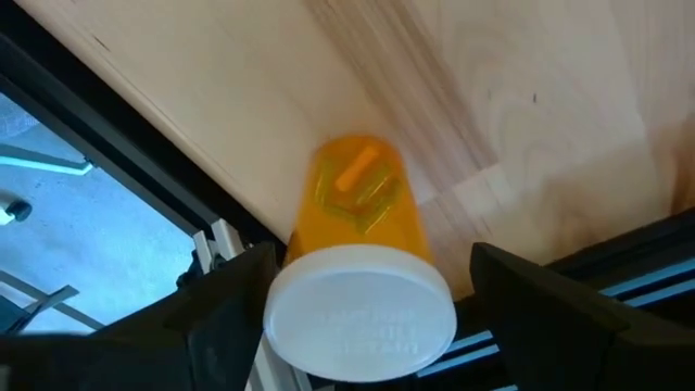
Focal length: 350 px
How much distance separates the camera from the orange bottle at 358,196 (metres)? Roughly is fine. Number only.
0.11
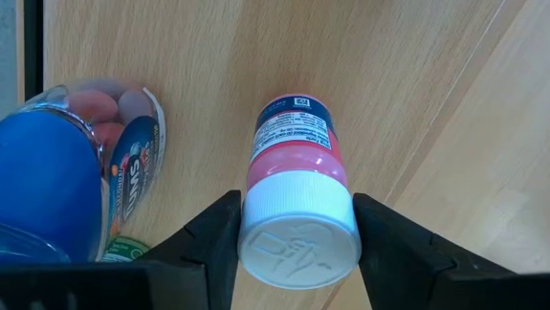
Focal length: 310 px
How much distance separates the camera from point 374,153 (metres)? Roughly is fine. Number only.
0.17
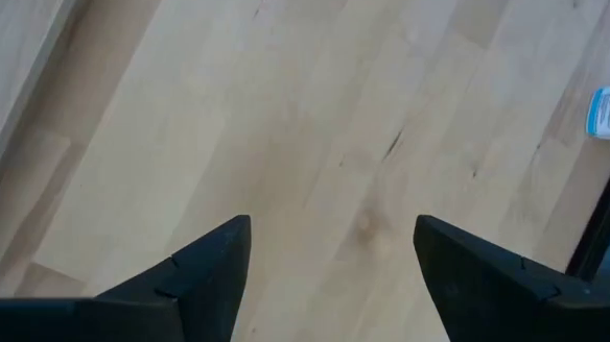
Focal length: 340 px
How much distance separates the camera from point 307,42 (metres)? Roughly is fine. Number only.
0.30
